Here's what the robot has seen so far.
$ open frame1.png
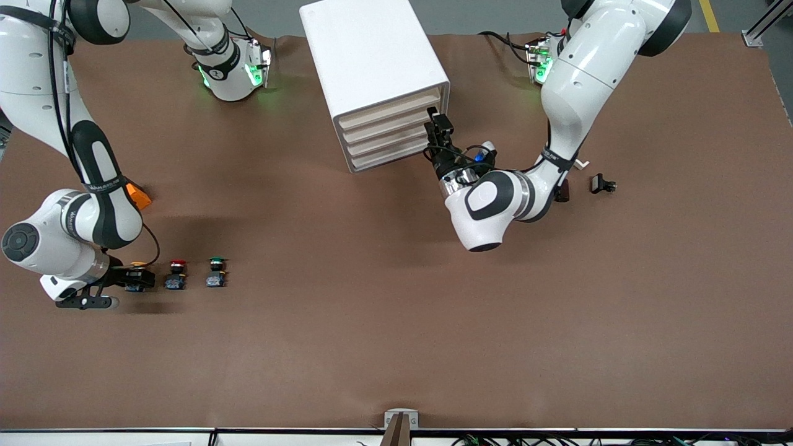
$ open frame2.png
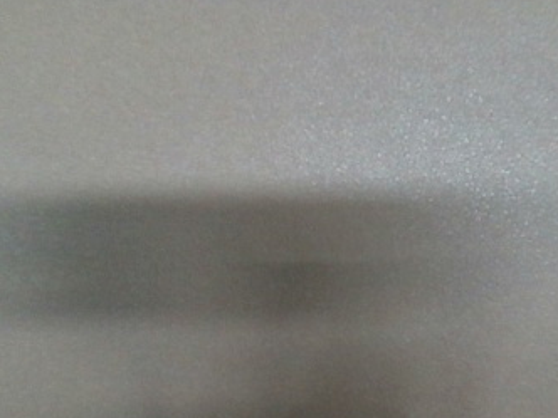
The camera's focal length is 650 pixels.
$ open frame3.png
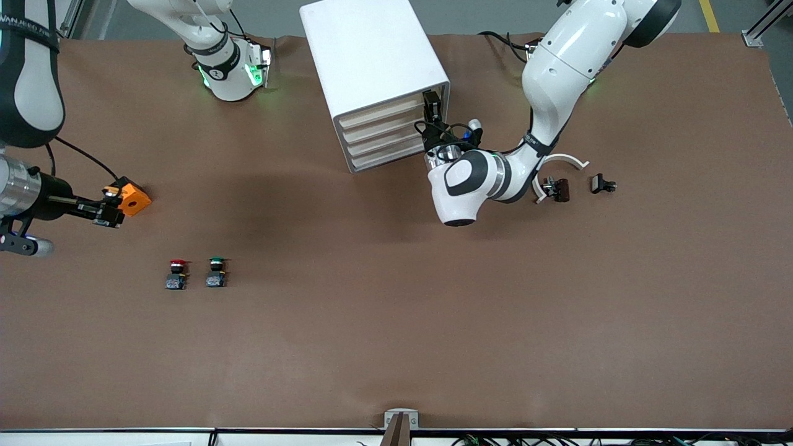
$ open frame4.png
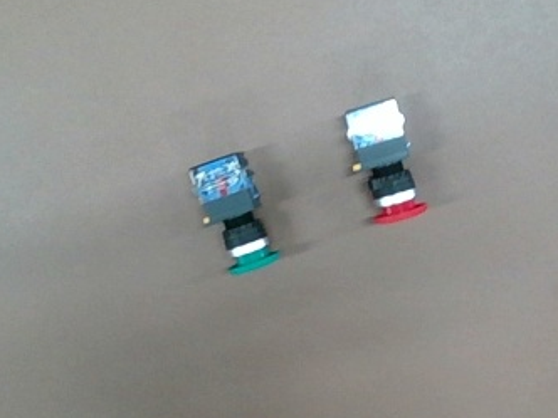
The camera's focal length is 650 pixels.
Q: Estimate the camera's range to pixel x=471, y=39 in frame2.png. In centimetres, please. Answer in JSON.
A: {"result_cm": 15.1}
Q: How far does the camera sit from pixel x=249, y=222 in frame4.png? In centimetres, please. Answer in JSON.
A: {"result_cm": 45.0}
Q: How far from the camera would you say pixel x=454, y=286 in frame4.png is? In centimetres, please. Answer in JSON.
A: {"result_cm": 45.2}
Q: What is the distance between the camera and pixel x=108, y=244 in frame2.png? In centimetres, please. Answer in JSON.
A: {"result_cm": 16.0}
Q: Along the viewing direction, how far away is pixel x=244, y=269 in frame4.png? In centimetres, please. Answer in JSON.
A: {"result_cm": 44.4}
